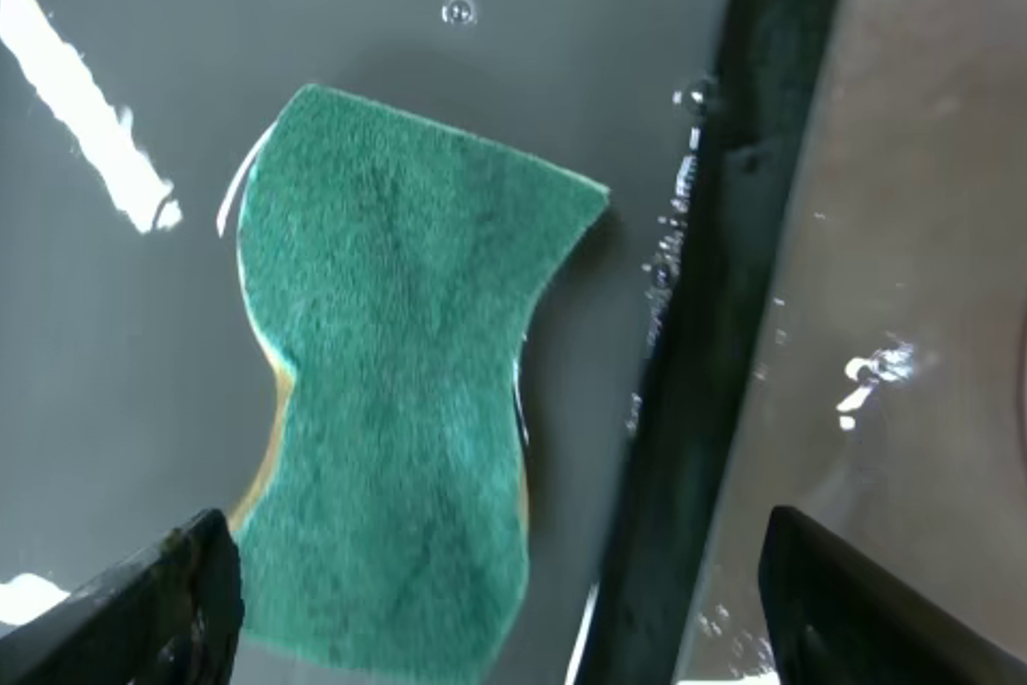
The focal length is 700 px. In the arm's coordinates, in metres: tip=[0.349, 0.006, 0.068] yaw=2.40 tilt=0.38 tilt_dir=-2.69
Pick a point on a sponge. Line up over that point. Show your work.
Sponge: at (404, 361)
Going straight down, the gripper lands at: (462, 437)
Error right in the picture ≈ -0.011 m
Error up in the picture ≈ 0.017 m
Picture right, in the arm's axes = (cos(yaw), sin(yaw)) = (cos(2.40), sin(2.40)) = (-0.737, 0.675)
Picture up, in the arm's axes = (-sin(yaw), cos(yaw)) = (-0.675, -0.737)
Move = error right × picture right + error up × picture up = -0.011 × (-0.737, 0.675) + 0.017 × (-0.675, -0.737) = (-0.003, -0.020) m
New position = tip + move = (0.349, 0.006) + (-0.003, -0.020) = (0.346, -0.014) m
Distance to move = √((-0.003)² + (-0.020)²) = 0.02022 m
Lined up before moving (within 0.02 m)? 0.02022 ≥ 0.02, so no
